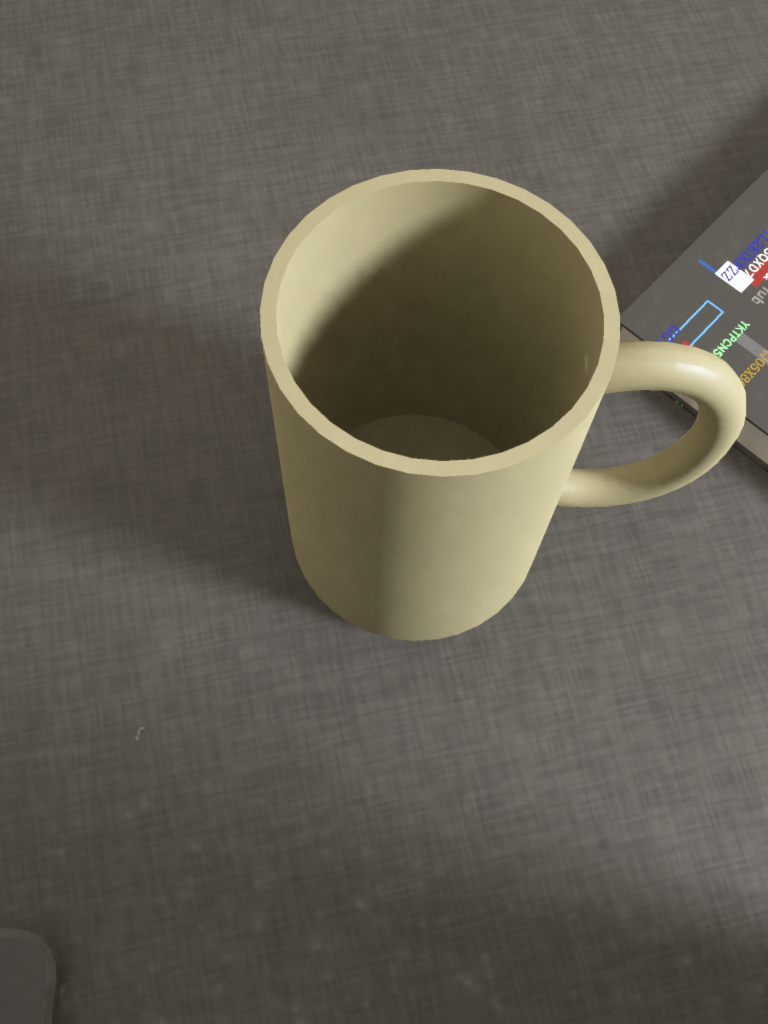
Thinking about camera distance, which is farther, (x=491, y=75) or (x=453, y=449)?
(x=491, y=75)

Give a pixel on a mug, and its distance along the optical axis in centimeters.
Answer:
[452,372], 28.4 centimeters

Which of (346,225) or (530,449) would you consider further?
(346,225)

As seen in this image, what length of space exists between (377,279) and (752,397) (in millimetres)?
118

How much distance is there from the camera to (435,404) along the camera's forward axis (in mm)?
302

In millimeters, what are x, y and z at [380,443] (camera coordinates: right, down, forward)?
(-1, -19, 305)

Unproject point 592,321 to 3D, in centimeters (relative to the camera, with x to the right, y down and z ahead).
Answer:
(4.1, -3.7, 21.5)

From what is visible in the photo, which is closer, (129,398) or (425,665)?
(425,665)

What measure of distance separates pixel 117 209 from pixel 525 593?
172mm

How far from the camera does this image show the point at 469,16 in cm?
37.3

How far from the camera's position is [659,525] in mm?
301

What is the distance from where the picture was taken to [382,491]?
0.203 m

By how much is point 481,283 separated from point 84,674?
0.140 m

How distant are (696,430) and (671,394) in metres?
0.072

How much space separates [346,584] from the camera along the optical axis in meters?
0.262

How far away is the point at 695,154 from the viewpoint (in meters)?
0.352

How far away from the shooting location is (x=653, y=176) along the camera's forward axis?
348 millimetres

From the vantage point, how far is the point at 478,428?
0.997 ft
